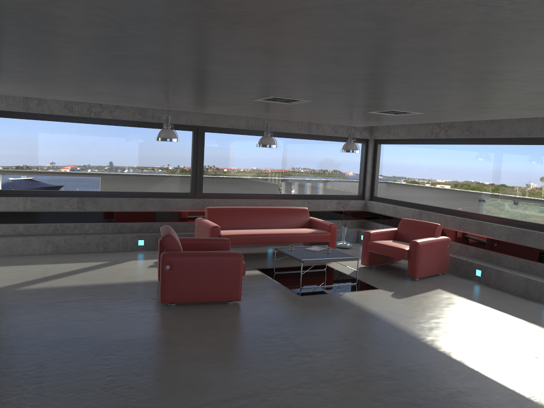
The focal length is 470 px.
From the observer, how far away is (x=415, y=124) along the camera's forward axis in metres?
9.94

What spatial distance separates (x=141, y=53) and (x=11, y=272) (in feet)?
16.6

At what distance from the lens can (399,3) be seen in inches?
81.3

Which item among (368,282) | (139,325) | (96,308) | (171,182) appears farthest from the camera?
(171,182)

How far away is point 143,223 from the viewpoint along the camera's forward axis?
9292 millimetres

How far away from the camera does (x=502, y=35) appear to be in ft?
8.13

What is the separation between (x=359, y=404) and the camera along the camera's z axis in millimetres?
3777

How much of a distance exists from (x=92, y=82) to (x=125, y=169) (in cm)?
415

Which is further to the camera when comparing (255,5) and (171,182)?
(171,182)

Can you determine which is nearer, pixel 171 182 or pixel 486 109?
pixel 486 109

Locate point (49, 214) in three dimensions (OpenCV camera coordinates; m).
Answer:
(-4.05, 0.20, 8.56)

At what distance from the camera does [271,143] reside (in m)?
8.38

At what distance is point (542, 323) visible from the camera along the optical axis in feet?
19.7

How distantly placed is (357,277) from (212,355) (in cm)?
387

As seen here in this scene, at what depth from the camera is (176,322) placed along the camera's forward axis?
5364 mm

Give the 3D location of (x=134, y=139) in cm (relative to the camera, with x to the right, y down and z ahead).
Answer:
(-269, -125, 918)

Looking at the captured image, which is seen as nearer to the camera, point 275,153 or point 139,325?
point 139,325

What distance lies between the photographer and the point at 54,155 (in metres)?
8.63

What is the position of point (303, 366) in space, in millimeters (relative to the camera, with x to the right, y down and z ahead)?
(296, 1520, 4412)

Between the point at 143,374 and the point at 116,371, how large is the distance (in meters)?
0.24

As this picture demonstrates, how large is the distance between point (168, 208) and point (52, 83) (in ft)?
14.0

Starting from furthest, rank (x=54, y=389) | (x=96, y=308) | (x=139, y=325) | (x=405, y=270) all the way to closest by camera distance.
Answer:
1. (x=405, y=270)
2. (x=96, y=308)
3. (x=139, y=325)
4. (x=54, y=389)

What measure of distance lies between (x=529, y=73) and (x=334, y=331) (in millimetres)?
3280
